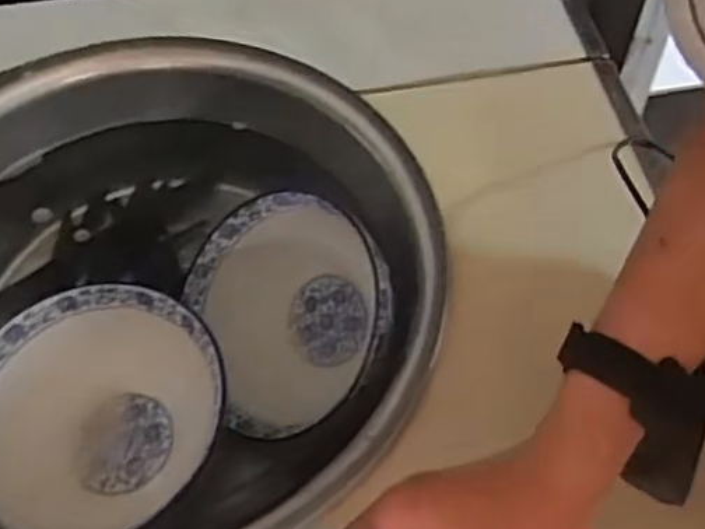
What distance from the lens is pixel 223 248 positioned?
2.514ft

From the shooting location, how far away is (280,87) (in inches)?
32.02

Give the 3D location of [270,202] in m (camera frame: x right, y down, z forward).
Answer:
(-0.069, -0.054, 0.750)

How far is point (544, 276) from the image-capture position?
641 millimetres

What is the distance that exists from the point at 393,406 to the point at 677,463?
216 mm

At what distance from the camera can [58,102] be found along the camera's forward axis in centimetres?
80.9

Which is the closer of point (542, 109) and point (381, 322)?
point (381, 322)

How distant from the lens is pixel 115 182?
87.8 centimetres

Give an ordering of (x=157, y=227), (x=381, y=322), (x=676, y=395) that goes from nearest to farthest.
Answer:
(x=676, y=395)
(x=381, y=322)
(x=157, y=227)

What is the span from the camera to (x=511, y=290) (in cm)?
63.4

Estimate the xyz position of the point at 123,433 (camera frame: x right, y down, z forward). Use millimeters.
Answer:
(-183, 134, 732)

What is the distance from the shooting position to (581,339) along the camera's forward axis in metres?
0.431

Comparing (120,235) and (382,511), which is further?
(120,235)

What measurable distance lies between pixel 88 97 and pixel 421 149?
0.313m

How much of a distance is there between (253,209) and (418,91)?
0.607 ft

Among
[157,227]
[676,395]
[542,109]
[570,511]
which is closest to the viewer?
[570,511]

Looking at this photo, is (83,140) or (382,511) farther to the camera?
(83,140)

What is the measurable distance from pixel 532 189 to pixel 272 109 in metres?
0.259

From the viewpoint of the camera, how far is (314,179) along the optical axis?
851 mm

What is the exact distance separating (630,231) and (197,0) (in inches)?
18.26

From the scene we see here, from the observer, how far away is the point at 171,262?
841mm

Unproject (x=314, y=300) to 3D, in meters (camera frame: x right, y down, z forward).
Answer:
(-0.033, 0.030, 0.770)

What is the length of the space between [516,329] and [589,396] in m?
0.215
